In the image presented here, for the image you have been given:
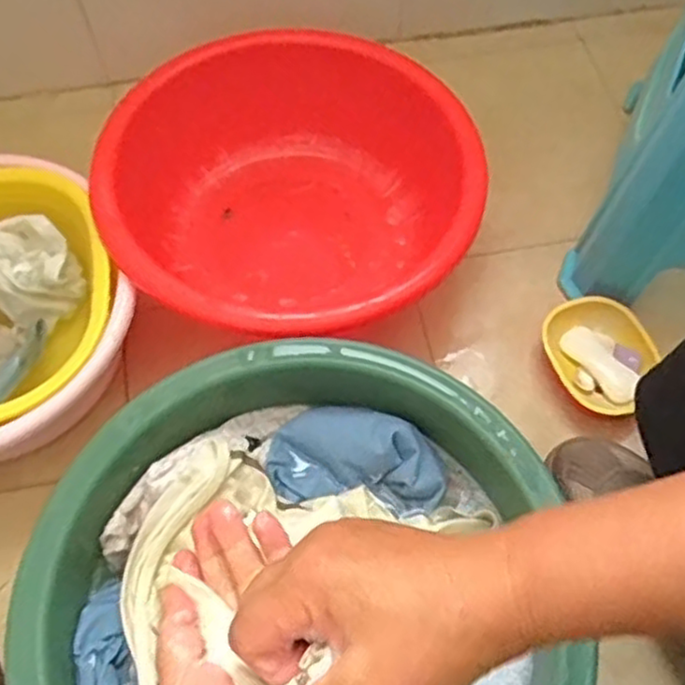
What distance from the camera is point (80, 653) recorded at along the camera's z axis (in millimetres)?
490

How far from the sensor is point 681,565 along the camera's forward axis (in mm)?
241

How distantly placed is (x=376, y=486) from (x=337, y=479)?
0.03m

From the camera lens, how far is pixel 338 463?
57.3 centimetres

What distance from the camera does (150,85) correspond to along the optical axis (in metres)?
0.74

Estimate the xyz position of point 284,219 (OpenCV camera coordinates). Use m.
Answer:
(-0.065, -0.139, 0.809)

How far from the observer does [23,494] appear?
25.56 inches

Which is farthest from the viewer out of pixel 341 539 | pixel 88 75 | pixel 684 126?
pixel 88 75

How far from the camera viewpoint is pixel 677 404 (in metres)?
0.51

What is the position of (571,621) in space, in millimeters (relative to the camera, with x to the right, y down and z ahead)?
(80, 98, 250)

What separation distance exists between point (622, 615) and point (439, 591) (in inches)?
2.47

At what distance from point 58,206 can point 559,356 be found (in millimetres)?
502

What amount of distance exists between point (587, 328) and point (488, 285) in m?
0.11

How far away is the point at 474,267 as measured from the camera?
2.526 ft

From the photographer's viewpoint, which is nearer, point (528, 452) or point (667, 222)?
point (528, 452)

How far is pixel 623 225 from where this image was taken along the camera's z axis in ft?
2.18

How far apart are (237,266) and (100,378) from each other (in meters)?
0.22

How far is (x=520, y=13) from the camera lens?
3.171 feet

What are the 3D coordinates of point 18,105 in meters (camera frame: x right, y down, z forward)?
(-0.413, -0.302, 0.910)

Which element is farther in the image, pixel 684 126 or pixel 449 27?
pixel 449 27

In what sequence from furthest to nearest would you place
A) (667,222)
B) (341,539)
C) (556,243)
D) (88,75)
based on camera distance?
(88,75)
(556,243)
(667,222)
(341,539)

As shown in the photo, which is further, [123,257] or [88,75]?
[88,75]

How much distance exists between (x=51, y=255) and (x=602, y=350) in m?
0.53
